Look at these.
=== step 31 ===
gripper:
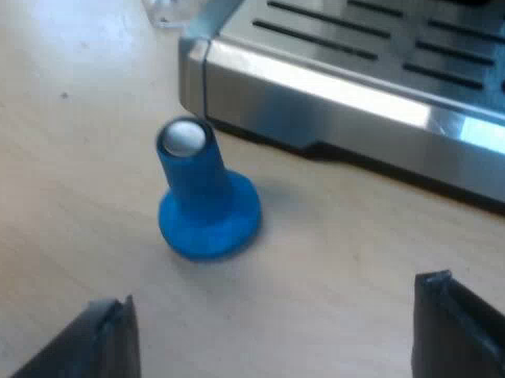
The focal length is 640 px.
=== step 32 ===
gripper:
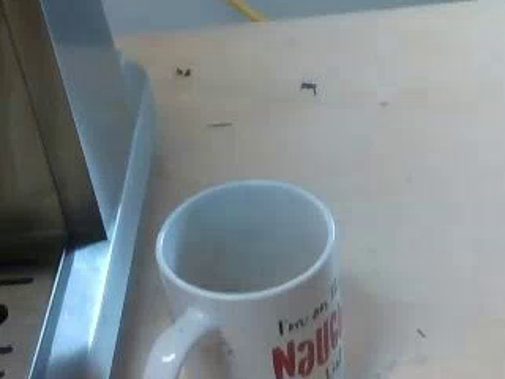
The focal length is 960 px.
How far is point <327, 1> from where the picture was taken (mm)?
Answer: 1512 mm.
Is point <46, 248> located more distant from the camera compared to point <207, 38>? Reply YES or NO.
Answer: NO.
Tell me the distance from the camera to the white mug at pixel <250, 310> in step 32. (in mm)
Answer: 406 mm.
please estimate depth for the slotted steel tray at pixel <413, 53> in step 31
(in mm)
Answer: 294 mm.
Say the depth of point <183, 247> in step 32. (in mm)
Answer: 455 mm.
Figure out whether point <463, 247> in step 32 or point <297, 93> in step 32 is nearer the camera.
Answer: Point <463, 247> in step 32.
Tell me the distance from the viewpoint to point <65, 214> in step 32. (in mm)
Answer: 499 mm.
